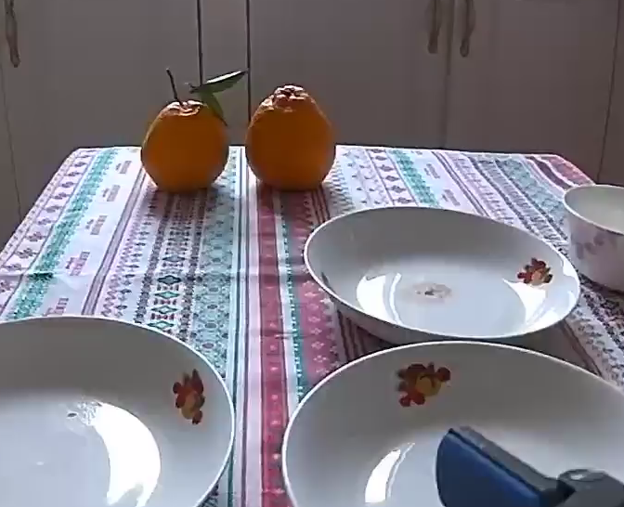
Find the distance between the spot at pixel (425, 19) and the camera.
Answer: 123.3 cm.
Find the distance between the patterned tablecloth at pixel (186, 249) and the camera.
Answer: 51.5 cm.
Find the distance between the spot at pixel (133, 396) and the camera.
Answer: 33.8 cm.
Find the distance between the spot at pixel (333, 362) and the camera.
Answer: 39.2 cm.
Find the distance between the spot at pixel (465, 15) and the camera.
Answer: 123.8 cm.
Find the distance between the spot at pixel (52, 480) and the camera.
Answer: 28.8 cm.
